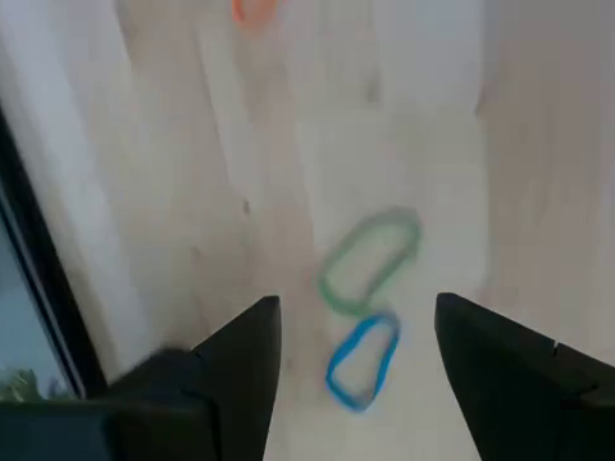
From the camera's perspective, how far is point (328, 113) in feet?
0.694

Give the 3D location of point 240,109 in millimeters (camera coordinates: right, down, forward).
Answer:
(-36, -65, 226)

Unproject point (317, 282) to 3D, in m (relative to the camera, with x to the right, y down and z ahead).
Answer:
(0.006, 0.031, 0.249)

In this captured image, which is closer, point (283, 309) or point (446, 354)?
point (446, 354)

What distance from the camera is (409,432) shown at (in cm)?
26.7

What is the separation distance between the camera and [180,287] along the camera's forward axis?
0.934 ft

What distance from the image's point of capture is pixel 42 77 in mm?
259

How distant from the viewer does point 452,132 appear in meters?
0.196

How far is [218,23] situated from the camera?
213mm

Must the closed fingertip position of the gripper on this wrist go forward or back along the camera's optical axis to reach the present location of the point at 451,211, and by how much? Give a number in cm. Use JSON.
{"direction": "forward", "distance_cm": 10.0}

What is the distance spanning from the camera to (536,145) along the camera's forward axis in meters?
0.187

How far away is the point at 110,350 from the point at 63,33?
0.749ft

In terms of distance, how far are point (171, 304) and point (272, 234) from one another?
0.331 feet

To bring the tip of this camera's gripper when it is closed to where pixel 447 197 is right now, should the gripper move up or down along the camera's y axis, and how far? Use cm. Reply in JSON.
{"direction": "up", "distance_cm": 3.7}

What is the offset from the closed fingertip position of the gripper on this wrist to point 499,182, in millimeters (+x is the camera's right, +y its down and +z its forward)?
(80, -44, 88)

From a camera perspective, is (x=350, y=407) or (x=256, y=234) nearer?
(x=256, y=234)

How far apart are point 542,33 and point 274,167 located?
0.459 ft

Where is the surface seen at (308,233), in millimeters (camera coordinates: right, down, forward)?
(1, 2, 239)

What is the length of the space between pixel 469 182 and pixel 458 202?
12 millimetres

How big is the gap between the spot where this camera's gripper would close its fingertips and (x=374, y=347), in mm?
155

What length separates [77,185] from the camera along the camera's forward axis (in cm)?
28.1

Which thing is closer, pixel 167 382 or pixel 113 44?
pixel 167 382

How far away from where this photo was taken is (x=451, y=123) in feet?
0.640

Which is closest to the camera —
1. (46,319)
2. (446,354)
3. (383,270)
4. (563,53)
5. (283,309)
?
(446,354)

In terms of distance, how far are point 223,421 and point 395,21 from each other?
0.605ft

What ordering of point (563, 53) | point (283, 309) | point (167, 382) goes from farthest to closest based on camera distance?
1. point (283, 309)
2. point (563, 53)
3. point (167, 382)

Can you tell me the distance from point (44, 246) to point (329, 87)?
0.792ft
